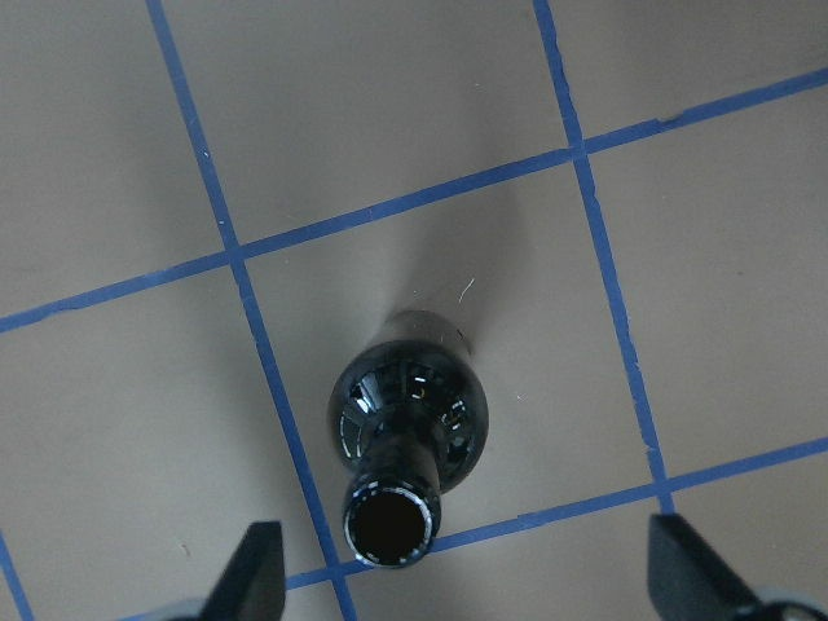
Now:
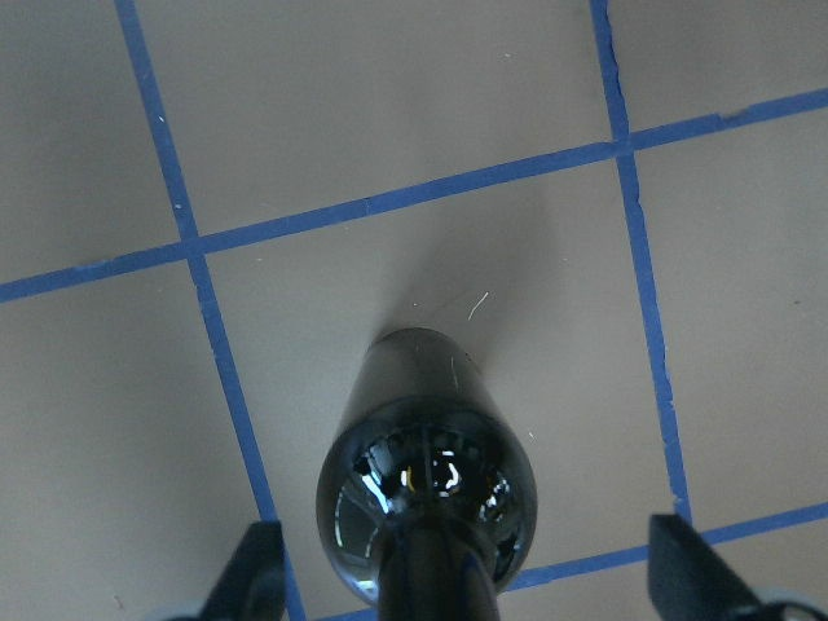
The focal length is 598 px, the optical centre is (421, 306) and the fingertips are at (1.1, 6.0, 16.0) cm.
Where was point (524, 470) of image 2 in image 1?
[478, 399]
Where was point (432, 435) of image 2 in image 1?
[409, 367]
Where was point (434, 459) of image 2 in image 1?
[408, 383]
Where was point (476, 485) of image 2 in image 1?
[439, 401]
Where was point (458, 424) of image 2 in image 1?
[430, 361]
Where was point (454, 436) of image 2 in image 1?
[426, 369]
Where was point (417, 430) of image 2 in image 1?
[397, 363]
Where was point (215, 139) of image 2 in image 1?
[248, 166]
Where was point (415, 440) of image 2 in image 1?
[395, 370]
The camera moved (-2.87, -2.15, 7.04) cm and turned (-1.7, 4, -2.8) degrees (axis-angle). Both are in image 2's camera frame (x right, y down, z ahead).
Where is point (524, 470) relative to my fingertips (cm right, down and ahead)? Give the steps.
Match in image 1: (478, 399)
Lens distortion: small
With the camera's turn undone = (478, 399) rotated by (1.7, -4, 2.8) degrees = (432, 382)
Shift in x = 432 − 524 = -92 px
Pixels from centre = 432 − 421 = 11 px
Depth = (focal length × move right − pixels from centre × move ahead) / shift = (598 × (-2.87) − 11 × 7.04) / (-92) = (-1716.26 − 77.44) / (-92) = -1793.7 / (-92) = 19.5 cm
Right of the camera = (x − centre x) × depth / focal length = (524 − 421) × 19.5 / 598 = 3.4 cm
Down from the camera = (y − centre y) × depth / focal length = (470 − 306) × 19.5 / 598 = 5.3 cm
From the fingertips = (right, down, depth) − fingertips = (3.4, 5.3, 19.5) − (1.1, 6.0, 16.0) = (2.3, -0.7, 3.5) cm
Would the fingertips close on that exact spot? no
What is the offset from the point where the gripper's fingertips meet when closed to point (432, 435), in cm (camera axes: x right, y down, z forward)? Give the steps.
Match in image 1: (409, 367)
Lens distortion: small
With the camera's turn undone = (409, 367) rotated by (1.7, -4, 2.8) degrees = (365, 348)
Shift in y = 348 − 435 = -87 px
Pixels from centre = 348 − 306 = 42 px
Depth = (focal length × move down − pixels from centre × move ahead) / shift = (598 × (-2.15) − 42 × 7.04) / (-87) = (-1285.7 − 295.68) / (-87) = -1581.38 / (-87) = 18.2 cm
Right of the camera = (x − centre x) × depth / focal length = (432 − 421) × 18.2 / 598 = 0.3 cm
Down from the camera = (y − centre y) × depth / focal length = (435 − 306) × 18.2 / 598 = 3.9 cm
From the fingertips = (right, down, depth) − fingertips = (0.3, 3.9, 18.2) − (1.1, 6.0, 16.0) = (-0.8, -2.1, 2.2) cm
Would the fingertips close on that exact spot? no
